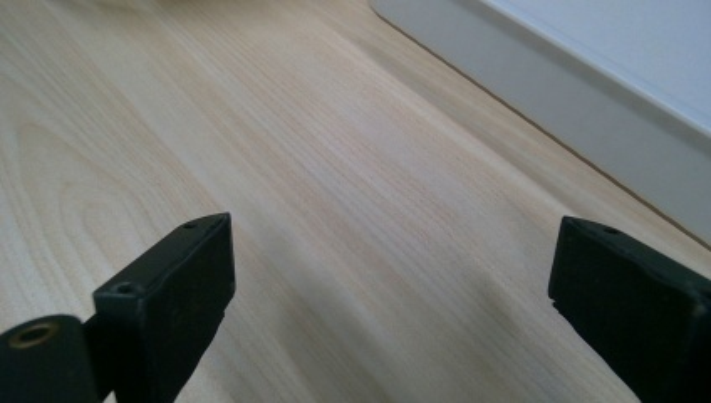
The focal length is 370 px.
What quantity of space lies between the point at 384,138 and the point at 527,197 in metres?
0.056

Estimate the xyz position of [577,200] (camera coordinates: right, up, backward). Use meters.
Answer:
(0.079, 0.000, -0.128)

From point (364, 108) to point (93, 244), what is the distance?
0.110 metres

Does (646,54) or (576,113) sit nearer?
(576,113)

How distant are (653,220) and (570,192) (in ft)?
0.091

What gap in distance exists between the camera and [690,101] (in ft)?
0.468

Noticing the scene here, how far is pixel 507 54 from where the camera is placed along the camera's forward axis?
0.413 ft

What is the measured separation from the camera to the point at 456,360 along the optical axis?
10.8 centimetres

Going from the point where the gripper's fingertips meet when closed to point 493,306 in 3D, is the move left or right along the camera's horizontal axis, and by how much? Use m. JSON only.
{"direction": "right", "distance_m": 0.035}

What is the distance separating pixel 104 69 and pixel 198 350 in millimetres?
148

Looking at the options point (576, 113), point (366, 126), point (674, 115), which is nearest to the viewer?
point (674, 115)

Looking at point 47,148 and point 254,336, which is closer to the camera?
point 254,336

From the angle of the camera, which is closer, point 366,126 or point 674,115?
point 674,115

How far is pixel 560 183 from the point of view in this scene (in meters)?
0.131

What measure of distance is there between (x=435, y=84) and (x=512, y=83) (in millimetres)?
30

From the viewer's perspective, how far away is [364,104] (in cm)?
14.7

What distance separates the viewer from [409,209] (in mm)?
128

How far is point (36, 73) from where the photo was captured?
0.158 meters

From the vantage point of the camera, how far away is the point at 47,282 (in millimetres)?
120

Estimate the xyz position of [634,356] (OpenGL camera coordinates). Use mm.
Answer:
(52, -29, -67)

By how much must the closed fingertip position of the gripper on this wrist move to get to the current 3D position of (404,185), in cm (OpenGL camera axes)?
(0.9, 1.2, -1.9)

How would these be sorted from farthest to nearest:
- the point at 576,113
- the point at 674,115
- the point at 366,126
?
the point at 366,126
the point at 576,113
the point at 674,115

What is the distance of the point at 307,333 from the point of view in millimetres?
112

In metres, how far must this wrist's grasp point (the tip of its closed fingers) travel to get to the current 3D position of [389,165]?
0.030

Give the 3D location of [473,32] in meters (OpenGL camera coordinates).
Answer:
(0.043, 0.061, -0.131)

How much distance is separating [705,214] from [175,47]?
0.681 feet

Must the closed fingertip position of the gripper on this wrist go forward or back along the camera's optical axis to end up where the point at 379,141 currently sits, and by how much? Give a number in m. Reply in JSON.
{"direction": "forward", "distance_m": 0.027}
